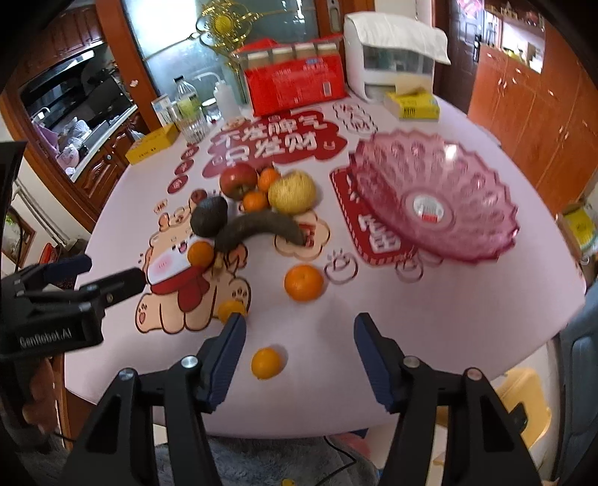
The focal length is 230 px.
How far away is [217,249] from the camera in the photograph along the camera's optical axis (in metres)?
0.314

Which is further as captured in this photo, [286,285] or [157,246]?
[157,246]

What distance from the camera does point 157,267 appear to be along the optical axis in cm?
33.3

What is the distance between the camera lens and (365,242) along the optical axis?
0.305m

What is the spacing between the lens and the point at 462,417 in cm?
4.4

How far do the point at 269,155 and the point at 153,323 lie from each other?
383mm

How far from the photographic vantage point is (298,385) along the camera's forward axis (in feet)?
0.735

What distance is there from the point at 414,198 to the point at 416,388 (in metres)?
0.341

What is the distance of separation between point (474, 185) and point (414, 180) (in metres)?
0.113

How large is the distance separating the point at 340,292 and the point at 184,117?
27.49 inches

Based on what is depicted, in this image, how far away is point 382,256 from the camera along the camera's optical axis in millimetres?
290

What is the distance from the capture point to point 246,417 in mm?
209

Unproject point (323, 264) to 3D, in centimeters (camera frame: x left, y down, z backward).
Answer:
(-3.1, 0.9, -29.7)

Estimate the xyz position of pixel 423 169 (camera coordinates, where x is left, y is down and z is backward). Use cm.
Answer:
(-21.9, -15.5, -34.1)

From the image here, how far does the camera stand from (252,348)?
25.2 centimetres

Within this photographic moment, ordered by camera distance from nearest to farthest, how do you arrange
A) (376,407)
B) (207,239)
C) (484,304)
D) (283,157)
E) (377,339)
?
1. (377,339)
2. (376,407)
3. (484,304)
4. (207,239)
5. (283,157)

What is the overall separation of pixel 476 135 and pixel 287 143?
1.740ft

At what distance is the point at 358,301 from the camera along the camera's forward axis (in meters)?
0.265

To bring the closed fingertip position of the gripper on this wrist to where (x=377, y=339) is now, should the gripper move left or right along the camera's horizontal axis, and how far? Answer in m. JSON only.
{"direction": "right", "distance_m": 0.031}

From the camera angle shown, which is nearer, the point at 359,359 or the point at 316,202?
the point at 359,359

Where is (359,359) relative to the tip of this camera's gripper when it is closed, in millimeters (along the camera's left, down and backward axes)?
(-65, 76, -101)

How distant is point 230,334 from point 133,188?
24.74 inches

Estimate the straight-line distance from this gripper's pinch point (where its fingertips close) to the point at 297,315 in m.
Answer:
0.141

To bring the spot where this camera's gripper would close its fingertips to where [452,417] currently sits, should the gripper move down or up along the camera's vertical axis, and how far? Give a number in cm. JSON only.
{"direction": "down", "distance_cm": 1.8}

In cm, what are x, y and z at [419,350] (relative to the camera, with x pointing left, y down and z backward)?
(-13.9, 10.8, -22.2)

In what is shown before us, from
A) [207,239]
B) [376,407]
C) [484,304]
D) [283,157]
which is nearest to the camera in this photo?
[376,407]

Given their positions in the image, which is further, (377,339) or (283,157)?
(283,157)
